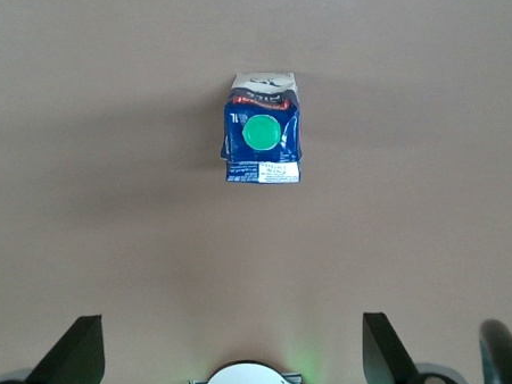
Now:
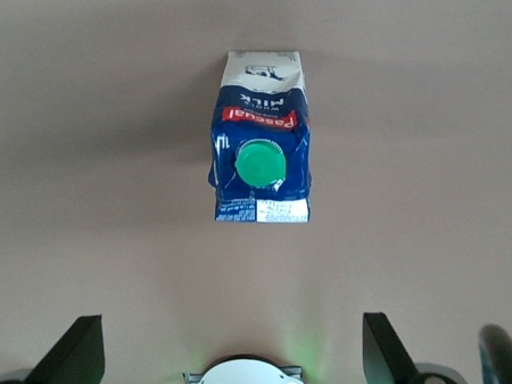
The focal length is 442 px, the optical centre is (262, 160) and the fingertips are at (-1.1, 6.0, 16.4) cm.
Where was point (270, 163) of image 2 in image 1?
[269, 130]
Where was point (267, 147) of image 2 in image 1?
[267, 119]
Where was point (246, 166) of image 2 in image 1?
[250, 133]
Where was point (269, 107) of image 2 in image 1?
[268, 100]
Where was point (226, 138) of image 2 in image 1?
[236, 115]
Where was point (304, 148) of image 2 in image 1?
[295, 121]
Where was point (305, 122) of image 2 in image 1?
[296, 106]
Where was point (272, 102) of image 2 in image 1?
[271, 98]
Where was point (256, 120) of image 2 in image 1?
[258, 104]
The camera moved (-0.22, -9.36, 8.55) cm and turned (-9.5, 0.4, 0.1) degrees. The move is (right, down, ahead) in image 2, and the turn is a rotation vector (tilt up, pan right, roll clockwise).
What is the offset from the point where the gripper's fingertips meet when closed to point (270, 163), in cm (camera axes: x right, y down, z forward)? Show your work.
Match in image 1: (269, 130)
Lens distortion: small
Without the rotation = (269, 130) rotated by (9.5, -0.4, -0.1) degrees = (266, 55)
Shift in y = 55 − 163 = -108 px
Pixels from centre = 55 − 160 = -105 px
Depth = (focal length × move down − pixels from centre × move ahead) / shift = (442 × (-9.36) − (-105) × 8.55) / (-108) = (-4137.12 − (-897.75)) / (-108) = -3239.37 / (-108) = 30.0 cm
Right of the camera = (x − centre x) × depth / focal length = (270 − 262) × 30.0 / 442 = 0.5 cm
Down from the camera = (y − centre y) × depth / focal length = (163 − 160) × 30.0 / 442 = 0.2 cm
Offset = (right, down, depth) − fingertips = (0.5, 0.2, 30.0) − (-1.1, 6.0, 16.4) = (1.6, -5.8, 13.6) cm
Would closing now pinch that exact spot? no
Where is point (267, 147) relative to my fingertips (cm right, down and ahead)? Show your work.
Match in image 1: (267, 119)
Lens distortion: small
Without the rotation = (267, 119) rotated by (9.5, -0.4, -0.1) degrees = (264, 43)
Shift in y = 43 − 147 = -104 px
Pixels from centre = 43 − 160 = -117 px
Depth = (focal length × move down − pixels from centre × move ahead) / shift = (442 × (-9.36) − (-117) × 8.55) / (-104) = (-4137.12 − (-1000.35)) / (-104) = -3136.77 / (-104) = 30.2 cm
Right of the camera = (x − centre x) × depth / focal length = (267 − 262) × 30.2 / 442 = 0.3 cm
Down from the camera = (y − centre y) × depth / focal length = (147 − 160) × 30.2 / 442 = -0.9 cm
Offset = (right, down, depth) − fingertips = (0.3, -0.9, 30.2) − (-1.1, 6.0, 16.4) = (1.4, -6.9, 13.8) cm
Would closing now pinch that exact spot? no
